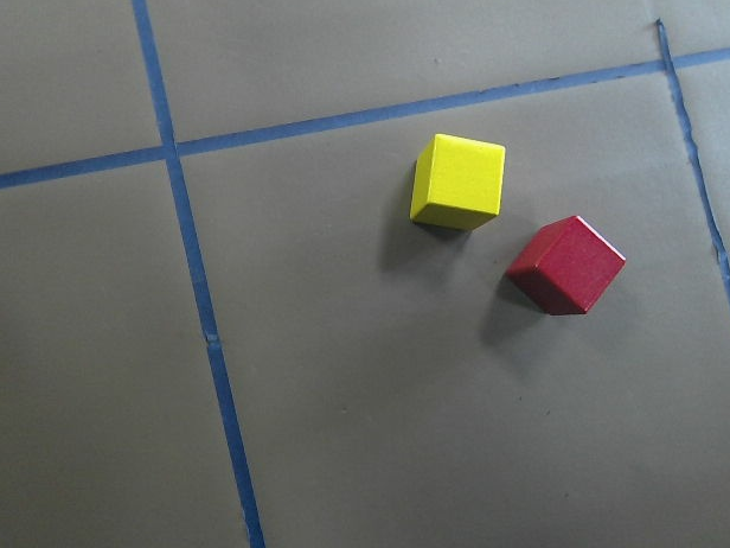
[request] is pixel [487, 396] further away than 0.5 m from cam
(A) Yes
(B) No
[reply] (B) No
